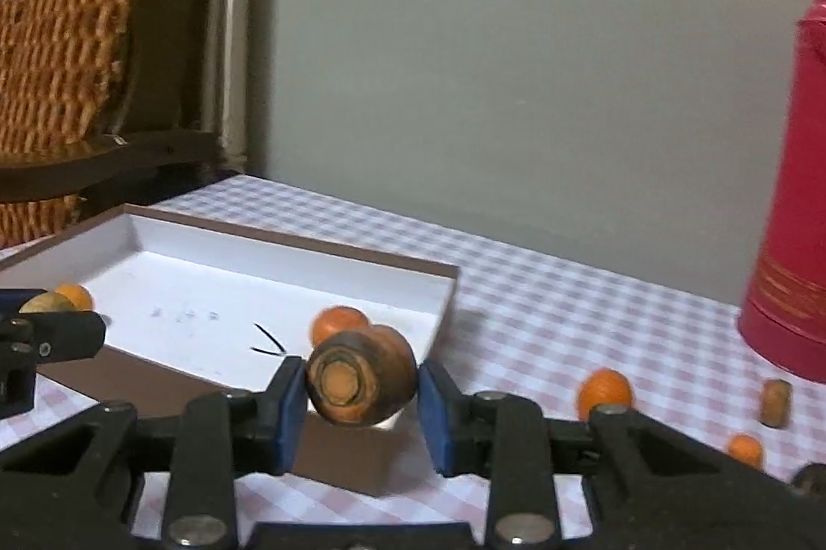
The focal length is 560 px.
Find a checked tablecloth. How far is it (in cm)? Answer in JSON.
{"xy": [638, 331], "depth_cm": 43.4}
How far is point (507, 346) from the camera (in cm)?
40.8
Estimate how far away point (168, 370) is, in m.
0.271
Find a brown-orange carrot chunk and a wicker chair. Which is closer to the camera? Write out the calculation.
Brown-orange carrot chunk: at (360, 384), depth ≈ 12.9 cm
Wicker chair: at (19, 92), depth ≈ 88.8 cm
Compare the depths: 12.9 < 88.8
Closer: brown-orange carrot chunk
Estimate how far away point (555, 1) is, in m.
0.558
